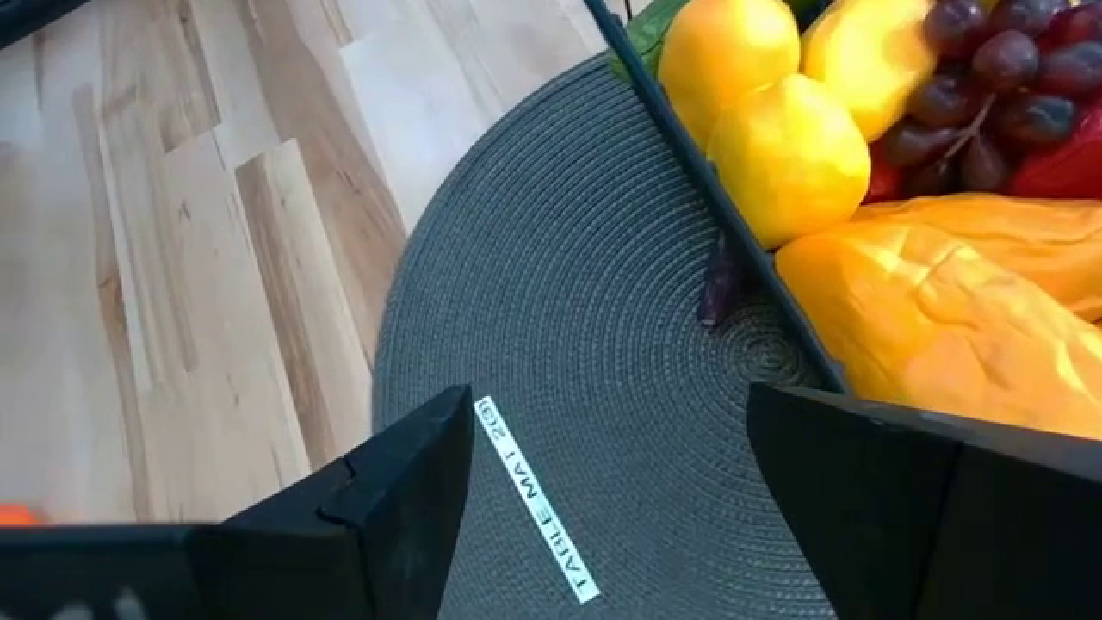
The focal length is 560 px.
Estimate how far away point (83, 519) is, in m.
0.289
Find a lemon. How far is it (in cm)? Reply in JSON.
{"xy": [786, 147], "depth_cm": 17.5}
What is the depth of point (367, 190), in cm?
31.8
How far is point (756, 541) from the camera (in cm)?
22.5
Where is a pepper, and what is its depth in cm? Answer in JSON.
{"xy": [954, 341], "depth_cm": 14.4}
